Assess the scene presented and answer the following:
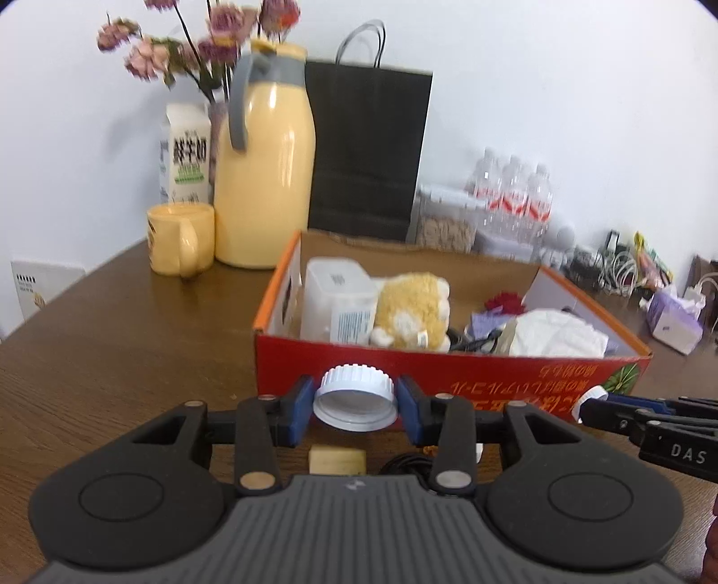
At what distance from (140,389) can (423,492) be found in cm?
23.4

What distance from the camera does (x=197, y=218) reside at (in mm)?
376

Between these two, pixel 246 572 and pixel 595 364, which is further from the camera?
pixel 595 364

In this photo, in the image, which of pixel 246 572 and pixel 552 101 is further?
pixel 552 101

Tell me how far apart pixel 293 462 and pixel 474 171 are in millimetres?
641

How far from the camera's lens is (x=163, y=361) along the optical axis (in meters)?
0.24

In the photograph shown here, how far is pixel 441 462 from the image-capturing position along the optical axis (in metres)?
0.07

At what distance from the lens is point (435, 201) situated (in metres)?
0.53

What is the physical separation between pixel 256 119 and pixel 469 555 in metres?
0.44

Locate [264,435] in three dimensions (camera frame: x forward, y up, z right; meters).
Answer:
(0.078, -0.034, -0.023)

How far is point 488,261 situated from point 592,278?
0.44m

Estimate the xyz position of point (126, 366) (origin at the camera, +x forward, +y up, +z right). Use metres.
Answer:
(0.226, -0.054, -0.190)

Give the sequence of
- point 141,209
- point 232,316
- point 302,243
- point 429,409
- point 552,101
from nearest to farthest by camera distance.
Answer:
1. point 429,409
2. point 232,316
3. point 302,243
4. point 552,101
5. point 141,209

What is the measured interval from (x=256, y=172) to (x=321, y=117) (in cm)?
19.3

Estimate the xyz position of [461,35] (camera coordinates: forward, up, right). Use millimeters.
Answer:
(503, 543, 214)

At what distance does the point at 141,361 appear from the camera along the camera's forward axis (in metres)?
0.24

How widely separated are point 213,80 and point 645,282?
103.8 cm

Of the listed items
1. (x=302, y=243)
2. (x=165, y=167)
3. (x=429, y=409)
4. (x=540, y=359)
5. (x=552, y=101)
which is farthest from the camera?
(x=552, y=101)

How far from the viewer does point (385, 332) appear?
9.03 inches

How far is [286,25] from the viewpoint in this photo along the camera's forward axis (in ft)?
1.07

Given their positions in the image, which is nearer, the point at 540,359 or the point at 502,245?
the point at 540,359

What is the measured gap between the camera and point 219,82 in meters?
0.44

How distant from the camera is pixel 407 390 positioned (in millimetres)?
125
